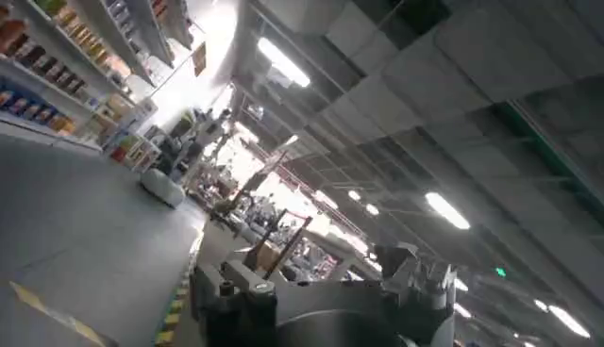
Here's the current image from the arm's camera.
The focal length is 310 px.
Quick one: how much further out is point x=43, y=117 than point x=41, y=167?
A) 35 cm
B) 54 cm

A

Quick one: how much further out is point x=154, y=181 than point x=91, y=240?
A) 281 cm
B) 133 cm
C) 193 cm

A

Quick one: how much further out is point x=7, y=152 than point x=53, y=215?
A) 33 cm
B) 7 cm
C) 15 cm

A

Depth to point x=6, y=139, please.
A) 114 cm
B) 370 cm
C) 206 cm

C

